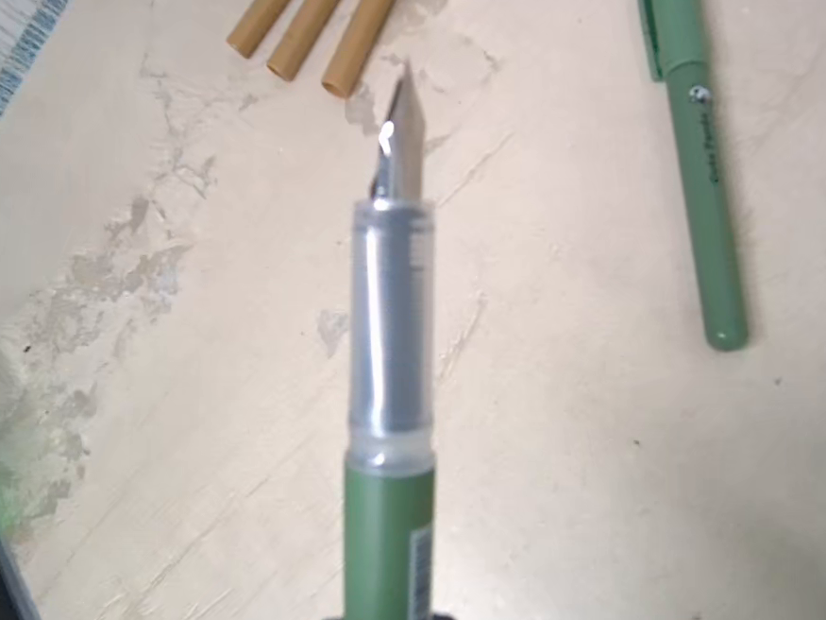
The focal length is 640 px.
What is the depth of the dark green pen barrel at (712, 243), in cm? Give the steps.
Actual size: about 8.1 cm
Endpoints: (684, 63), (729, 350)
Size in the image = sqrt((729 - 684)^2 + (350 - 63)^2) = 291 px
Depth = focal length * actual size / size in the image = 640 * 8.1 / 291 = 17.8 cm
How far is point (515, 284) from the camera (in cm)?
21.0
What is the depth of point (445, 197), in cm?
23.6
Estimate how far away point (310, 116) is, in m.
0.289
